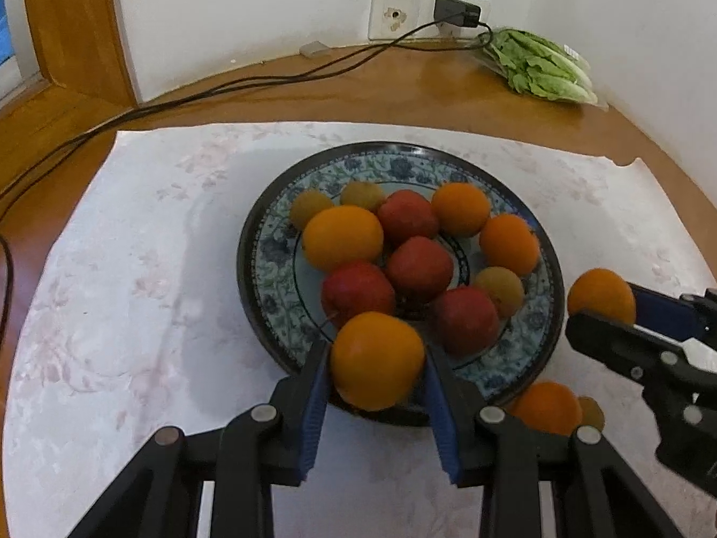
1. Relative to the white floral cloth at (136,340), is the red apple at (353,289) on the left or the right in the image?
right
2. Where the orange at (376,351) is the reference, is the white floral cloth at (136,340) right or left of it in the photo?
left
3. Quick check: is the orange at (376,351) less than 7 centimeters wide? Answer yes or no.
yes
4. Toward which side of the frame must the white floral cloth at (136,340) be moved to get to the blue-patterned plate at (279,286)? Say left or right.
right
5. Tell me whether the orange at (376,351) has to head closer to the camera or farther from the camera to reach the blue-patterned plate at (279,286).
farther
